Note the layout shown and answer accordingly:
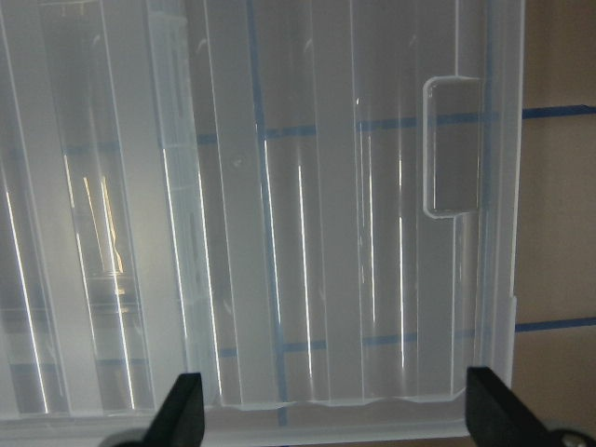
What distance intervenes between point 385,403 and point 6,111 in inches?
20.31

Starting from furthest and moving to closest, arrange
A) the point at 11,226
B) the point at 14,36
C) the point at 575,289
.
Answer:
the point at 575,289
the point at 11,226
the point at 14,36

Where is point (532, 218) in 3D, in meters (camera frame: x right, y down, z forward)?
(0.252, -0.006, 0.470)

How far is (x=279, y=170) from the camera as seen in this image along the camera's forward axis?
1.486ft

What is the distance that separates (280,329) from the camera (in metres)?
0.489

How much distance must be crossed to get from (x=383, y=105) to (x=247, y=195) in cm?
16.8

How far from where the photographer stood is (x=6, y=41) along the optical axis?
0.415 m

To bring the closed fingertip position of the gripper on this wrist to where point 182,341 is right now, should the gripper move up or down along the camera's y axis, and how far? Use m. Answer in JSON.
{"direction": "down", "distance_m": 0.074}

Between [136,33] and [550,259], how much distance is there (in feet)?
1.623

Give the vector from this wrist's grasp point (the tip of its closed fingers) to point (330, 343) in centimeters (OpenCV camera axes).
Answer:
(2.3, 7.9, 33.4)

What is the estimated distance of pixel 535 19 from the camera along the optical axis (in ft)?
1.407

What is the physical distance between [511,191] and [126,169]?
406mm

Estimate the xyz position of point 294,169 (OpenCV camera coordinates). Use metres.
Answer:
(-0.005, -0.056, 0.454)

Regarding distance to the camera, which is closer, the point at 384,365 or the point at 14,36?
the point at 14,36

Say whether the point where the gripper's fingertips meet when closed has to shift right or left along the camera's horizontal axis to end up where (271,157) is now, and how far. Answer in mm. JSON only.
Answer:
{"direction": "left", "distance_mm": 41}

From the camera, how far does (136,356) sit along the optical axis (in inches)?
19.12

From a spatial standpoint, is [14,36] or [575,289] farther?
[575,289]

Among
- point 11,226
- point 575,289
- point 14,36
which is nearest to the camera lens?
point 14,36

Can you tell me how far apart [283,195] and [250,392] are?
0.234 m

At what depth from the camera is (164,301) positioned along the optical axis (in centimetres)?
47.4

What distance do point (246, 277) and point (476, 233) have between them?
256 millimetres

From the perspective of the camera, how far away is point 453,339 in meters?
0.497

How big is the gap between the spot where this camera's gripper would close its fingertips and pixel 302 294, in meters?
0.322

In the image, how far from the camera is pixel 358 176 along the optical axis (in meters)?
0.457

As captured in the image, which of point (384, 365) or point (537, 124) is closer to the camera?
point (537, 124)

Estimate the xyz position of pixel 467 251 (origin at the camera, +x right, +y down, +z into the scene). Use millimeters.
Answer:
(185, 31, 476)

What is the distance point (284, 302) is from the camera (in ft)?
1.583
